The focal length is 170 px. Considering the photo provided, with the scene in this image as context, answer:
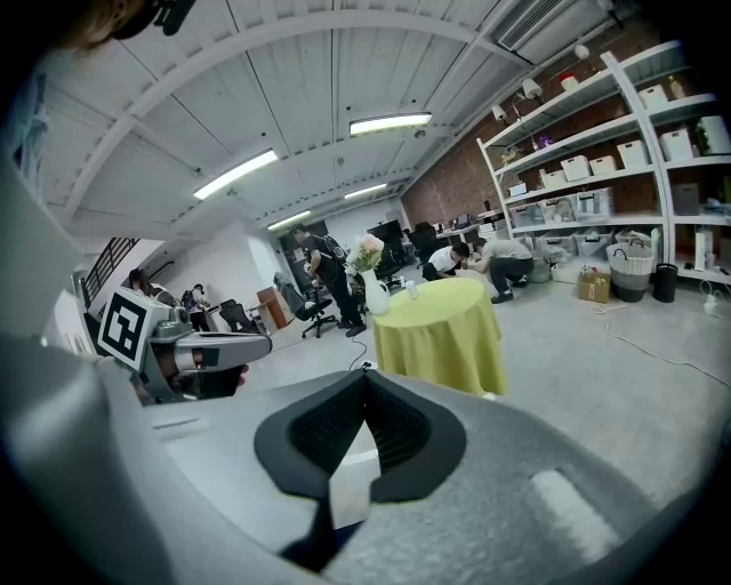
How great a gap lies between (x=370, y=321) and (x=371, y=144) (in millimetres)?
3296

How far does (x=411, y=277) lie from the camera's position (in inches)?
164.91

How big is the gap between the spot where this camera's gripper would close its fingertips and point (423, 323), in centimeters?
48.3

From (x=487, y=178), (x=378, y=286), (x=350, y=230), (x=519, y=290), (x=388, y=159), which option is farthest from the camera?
(x=350, y=230)

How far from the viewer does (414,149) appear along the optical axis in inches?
132.08

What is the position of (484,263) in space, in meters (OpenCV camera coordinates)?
(1.301, -0.275, 1.644)

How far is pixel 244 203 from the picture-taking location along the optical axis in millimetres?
3116

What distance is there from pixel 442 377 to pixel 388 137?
3648mm

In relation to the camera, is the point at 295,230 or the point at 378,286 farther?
the point at 295,230

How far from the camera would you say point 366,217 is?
5190 millimetres

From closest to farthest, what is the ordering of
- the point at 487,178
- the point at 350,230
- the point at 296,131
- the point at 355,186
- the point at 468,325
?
the point at 468,325
the point at 296,131
the point at 487,178
the point at 355,186
the point at 350,230

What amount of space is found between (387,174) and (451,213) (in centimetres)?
214.6

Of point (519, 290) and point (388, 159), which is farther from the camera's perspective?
point (388, 159)

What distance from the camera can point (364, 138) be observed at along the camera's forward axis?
2.478 meters

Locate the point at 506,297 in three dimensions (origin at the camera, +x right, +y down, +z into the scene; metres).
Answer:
(1.499, 0.093, 1.529)

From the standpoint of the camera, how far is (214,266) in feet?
11.636

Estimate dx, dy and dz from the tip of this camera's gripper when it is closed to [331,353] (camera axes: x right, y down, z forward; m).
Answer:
(-0.379, 0.721, 1.876)

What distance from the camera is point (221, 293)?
365.2 cm

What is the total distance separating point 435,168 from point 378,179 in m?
1.631

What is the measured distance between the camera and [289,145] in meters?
2.069

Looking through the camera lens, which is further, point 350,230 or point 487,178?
point 350,230

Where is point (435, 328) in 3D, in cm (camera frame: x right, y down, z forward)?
(23.0, 12.8, 52.8)

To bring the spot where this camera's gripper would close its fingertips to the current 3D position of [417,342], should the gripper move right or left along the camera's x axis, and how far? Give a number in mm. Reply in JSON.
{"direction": "right", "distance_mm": 182}

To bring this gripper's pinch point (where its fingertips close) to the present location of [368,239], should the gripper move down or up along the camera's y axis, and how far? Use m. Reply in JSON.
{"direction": "up", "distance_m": 0.249}

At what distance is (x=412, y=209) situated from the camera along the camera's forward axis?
5789 millimetres

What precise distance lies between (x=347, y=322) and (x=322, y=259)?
96.0 centimetres

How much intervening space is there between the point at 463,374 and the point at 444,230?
4.538 metres
